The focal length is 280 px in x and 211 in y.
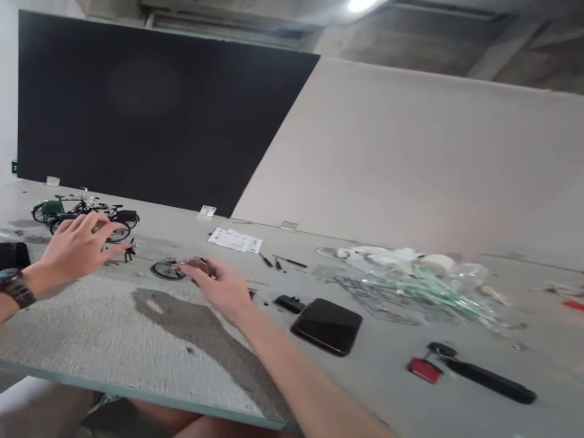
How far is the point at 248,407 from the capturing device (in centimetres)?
29.9

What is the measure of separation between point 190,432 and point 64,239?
42.1 cm

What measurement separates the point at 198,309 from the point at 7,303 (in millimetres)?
285

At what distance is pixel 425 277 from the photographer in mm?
1020

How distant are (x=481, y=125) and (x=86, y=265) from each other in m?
1.382

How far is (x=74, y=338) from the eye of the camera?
250 millimetres

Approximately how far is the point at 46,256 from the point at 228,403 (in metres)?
0.306

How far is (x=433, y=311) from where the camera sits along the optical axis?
0.812 m

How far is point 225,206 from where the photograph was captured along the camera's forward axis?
1029mm

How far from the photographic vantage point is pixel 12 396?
0.835ft

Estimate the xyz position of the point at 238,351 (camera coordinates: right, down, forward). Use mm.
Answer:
(-54, 230, 377)

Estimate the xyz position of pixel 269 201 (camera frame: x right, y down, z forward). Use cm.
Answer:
(-6.5, -8.0, 107.1)

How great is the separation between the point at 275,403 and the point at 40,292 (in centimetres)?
31.3

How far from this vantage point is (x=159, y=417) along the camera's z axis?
1.262 feet

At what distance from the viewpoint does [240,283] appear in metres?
0.399

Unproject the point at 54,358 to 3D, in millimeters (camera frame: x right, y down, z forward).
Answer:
(-221, 200, 211)

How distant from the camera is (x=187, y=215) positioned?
916 millimetres
